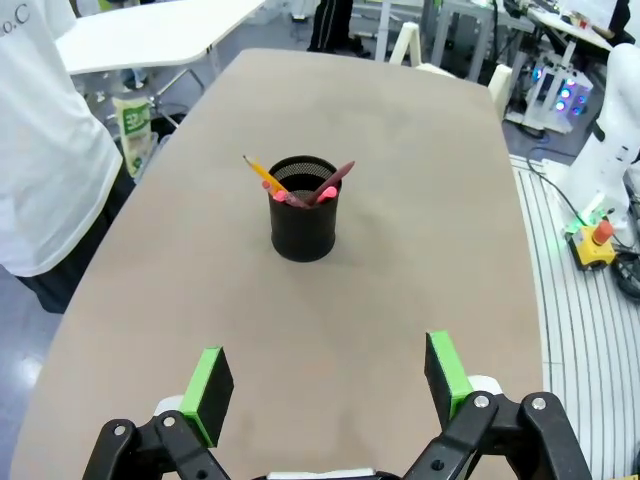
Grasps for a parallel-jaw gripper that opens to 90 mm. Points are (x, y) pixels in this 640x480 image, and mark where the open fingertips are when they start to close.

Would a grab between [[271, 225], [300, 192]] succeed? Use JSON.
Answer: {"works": true}

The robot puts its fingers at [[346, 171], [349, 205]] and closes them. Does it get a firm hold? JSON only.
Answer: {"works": true}

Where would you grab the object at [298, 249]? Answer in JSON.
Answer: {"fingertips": [[258, 208], [300, 186]]}

